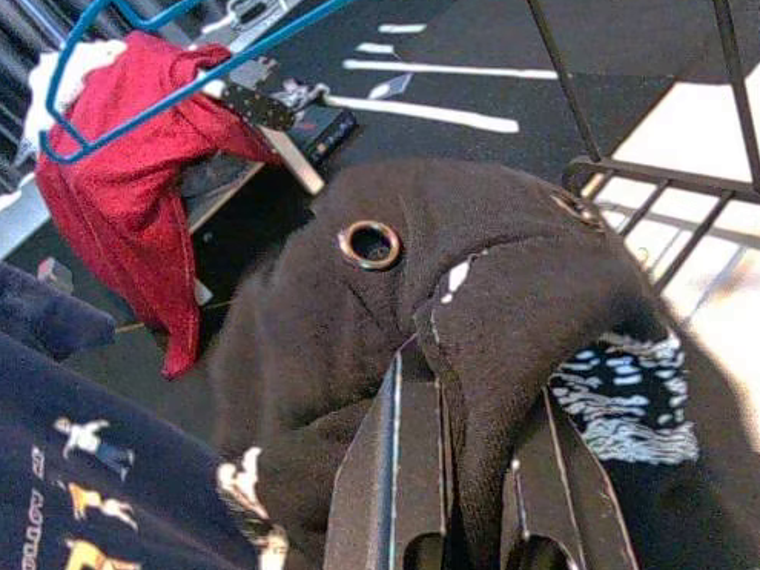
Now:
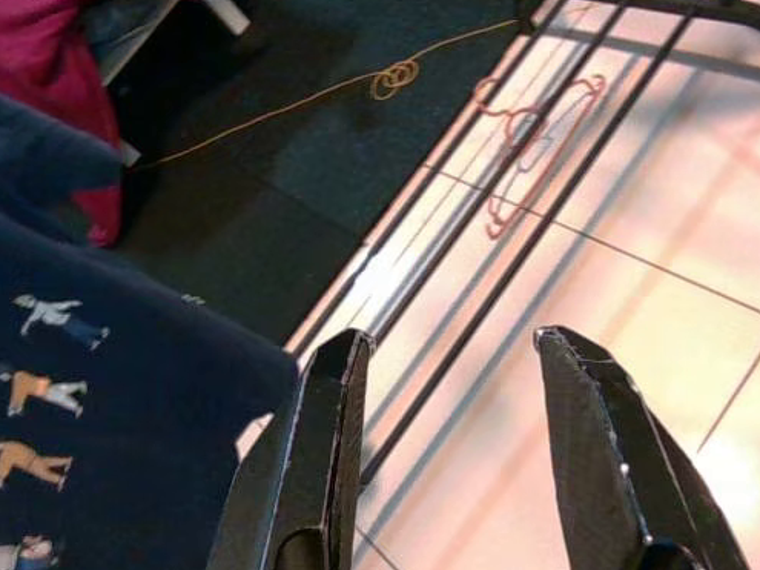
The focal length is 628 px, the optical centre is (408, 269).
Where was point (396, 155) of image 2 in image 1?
hidden
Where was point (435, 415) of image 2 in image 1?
out of view
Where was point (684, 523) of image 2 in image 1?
on the gripper
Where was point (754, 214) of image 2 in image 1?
out of view
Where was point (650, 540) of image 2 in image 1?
on the gripper
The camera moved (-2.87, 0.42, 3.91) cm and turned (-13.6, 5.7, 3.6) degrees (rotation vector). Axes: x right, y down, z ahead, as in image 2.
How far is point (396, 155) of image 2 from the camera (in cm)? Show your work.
Same point in image 1: hidden, so can't triangulate
Depth ~ 112.4 cm
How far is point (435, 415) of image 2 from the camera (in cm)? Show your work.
Same point in image 1: out of view, so can't triangulate
Depth ~ 86.0 cm
